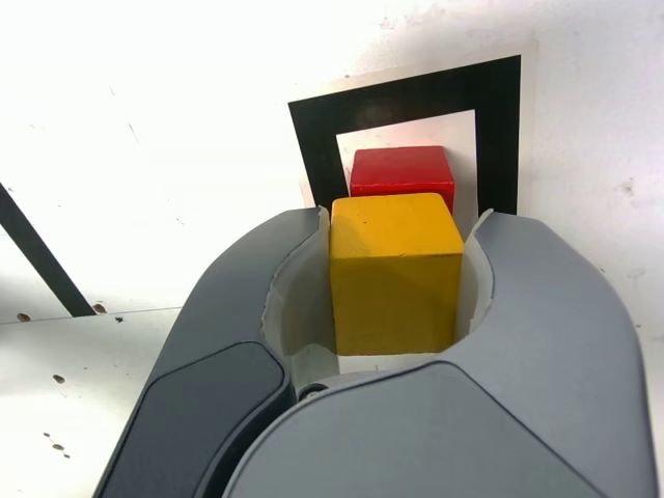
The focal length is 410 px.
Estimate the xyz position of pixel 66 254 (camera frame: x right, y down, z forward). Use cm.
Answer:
(-16.1, 0.3, 24.6)

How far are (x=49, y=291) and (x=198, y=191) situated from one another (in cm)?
14.2

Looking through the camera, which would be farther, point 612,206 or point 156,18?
point 612,206

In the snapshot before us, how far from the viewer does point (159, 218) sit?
22.3 cm

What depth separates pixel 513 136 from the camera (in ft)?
0.580

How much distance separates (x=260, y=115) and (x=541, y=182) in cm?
13.3

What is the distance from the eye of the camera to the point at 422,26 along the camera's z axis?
6.19 inches

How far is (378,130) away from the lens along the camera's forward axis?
18.2 cm

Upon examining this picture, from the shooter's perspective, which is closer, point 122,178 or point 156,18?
point 156,18

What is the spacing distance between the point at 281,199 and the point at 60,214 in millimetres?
131

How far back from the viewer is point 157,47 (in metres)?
0.173

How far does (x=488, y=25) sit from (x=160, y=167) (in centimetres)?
16.2

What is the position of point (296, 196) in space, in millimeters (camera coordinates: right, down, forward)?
(-17, -27, 206)

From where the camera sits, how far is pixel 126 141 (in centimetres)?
19.9

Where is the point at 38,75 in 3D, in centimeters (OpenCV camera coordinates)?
(-13.4, -8.1, 18.6)

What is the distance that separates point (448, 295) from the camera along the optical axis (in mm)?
113

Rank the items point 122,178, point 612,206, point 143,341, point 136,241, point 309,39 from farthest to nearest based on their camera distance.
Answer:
point 143,341, point 136,241, point 122,178, point 612,206, point 309,39

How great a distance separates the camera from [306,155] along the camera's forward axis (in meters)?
0.192

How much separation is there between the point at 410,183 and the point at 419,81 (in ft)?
0.162

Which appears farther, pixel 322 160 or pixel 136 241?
pixel 136 241

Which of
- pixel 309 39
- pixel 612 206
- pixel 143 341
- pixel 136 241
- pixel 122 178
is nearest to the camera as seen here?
pixel 309 39

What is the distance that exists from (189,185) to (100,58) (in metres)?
0.067

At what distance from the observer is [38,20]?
172mm
